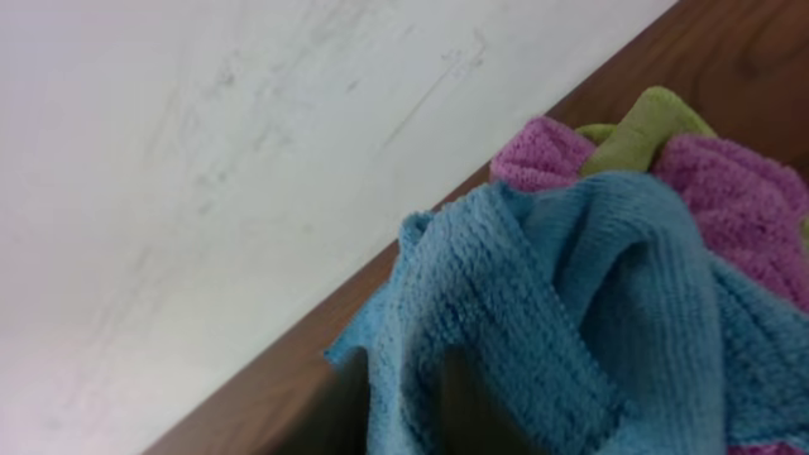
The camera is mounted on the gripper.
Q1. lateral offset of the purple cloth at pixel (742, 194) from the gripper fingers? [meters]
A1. About 0.122 m to the right, I think.

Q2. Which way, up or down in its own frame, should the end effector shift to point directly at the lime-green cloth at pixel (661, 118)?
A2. Move up.

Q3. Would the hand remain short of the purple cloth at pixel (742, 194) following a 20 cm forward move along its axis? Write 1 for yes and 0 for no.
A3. 0

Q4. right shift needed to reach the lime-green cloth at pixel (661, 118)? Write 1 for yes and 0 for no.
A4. 1

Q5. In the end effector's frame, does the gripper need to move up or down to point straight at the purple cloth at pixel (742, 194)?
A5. It's up in the gripper's frame.

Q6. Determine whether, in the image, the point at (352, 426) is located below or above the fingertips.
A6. In the image, the point at (352, 426) is below the fingertips.

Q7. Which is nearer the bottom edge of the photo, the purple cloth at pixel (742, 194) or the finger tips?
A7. The finger tips are nearer the bottom of the photo than the purple cloth at pixel (742, 194).

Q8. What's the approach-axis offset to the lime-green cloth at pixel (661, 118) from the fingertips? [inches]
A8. 4.4 in from the fingertips.

